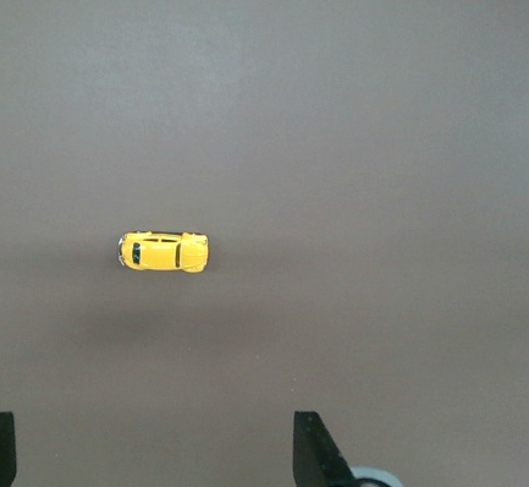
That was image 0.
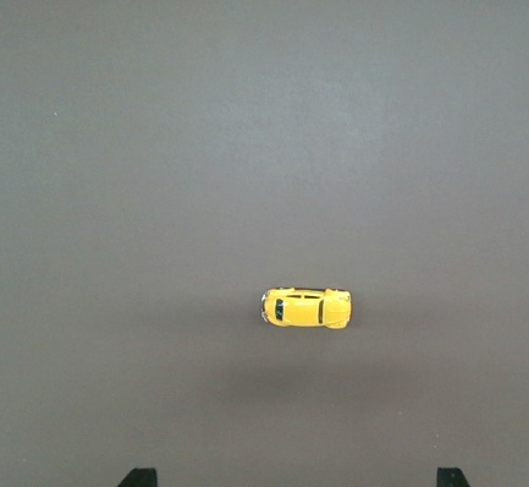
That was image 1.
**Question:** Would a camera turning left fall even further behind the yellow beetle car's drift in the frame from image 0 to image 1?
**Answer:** yes

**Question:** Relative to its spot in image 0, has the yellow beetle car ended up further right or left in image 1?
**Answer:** right

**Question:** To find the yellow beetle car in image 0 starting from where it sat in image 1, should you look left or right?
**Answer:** left

